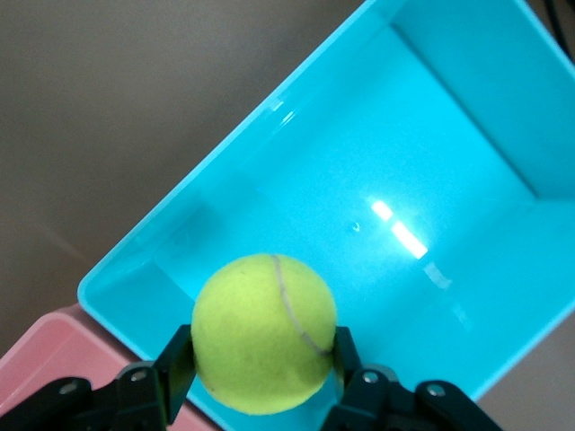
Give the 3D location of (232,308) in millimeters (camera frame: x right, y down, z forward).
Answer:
(-22, 36, 135)

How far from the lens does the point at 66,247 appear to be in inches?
11.98

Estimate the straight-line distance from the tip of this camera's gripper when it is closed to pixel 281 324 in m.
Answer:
0.04

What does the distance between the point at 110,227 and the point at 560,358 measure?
0.47m

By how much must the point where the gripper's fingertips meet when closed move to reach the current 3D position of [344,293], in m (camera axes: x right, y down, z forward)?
(0.064, 0.014, 0.172)

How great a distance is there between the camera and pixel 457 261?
337 mm

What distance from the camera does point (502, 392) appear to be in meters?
0.37

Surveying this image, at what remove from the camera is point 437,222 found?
33.4cm

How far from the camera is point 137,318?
0.23 meters

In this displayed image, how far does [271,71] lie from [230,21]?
2.08 inches

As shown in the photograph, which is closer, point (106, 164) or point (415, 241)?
point (106, 164)

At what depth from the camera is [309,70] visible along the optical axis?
235 mm

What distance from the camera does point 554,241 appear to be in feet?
0.89

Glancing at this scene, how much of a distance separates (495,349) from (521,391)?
0.623ft

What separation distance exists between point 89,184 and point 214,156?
150 millimetres

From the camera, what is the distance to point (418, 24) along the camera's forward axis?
277 mm

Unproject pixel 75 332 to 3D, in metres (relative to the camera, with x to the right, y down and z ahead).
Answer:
(-0.190, 0.102, 0.304)

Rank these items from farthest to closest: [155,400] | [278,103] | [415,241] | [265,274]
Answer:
[415,241], [278,103], [265,274], [155,400]

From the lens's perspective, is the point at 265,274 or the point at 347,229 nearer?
the point at 265,274

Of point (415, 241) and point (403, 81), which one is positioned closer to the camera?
point (403, 81)

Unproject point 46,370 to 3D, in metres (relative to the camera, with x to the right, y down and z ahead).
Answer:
(-0.220, 0.139, 0.311)

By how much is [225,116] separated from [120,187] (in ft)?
0.36

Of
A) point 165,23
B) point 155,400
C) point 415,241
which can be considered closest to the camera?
point 155,400

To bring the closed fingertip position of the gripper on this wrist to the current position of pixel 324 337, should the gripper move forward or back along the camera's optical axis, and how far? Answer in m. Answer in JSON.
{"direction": "back", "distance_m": 0.025}

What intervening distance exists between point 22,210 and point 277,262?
27.0 cm

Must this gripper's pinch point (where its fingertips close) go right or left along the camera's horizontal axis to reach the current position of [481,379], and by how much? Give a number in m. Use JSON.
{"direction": "right", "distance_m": 0.141}

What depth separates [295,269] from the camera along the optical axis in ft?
0.49
